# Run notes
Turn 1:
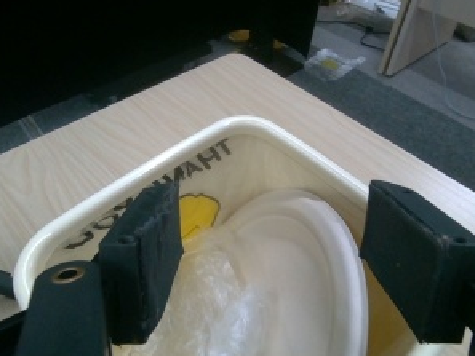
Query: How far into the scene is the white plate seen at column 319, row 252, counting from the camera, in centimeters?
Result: It's about 18.3 cm away.
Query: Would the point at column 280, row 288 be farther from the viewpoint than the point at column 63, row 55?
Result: no
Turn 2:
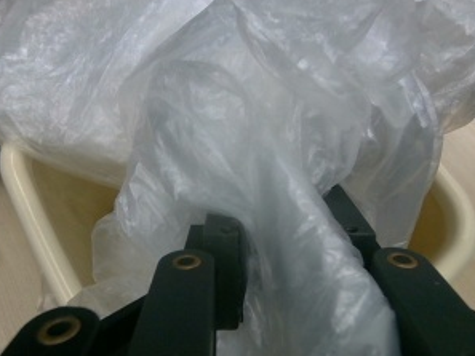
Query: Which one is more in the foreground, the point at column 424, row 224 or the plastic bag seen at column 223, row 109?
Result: Pretty sure it's the plastic bag seen at column 223, row 109.
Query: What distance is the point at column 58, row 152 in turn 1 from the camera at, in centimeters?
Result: Estimated at 41.0 cm.
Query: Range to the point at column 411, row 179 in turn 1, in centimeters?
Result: The camera is 37.8 cm from the point at column 411, row 179 in turn 1.
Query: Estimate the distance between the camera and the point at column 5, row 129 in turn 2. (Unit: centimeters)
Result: Approximately 12.2 cm.
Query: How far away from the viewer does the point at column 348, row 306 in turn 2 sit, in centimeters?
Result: It's about 6.3 cm away.
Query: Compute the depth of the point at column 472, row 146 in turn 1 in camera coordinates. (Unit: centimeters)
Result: It's about 131.4 cm away.
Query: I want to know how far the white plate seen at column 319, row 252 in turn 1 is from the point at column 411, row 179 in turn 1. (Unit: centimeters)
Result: Best guess: 24.7 cm.
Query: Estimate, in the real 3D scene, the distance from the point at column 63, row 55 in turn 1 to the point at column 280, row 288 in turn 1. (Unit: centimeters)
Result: Close to 130.7 cm.
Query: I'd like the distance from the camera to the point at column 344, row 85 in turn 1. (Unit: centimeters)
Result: That's 155.8 cm.
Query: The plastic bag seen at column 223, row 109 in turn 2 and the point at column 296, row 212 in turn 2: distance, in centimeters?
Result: Close to 3.6 cm.
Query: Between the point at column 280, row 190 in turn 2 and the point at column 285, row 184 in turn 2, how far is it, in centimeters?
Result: Around 0.2 cm, point to point.
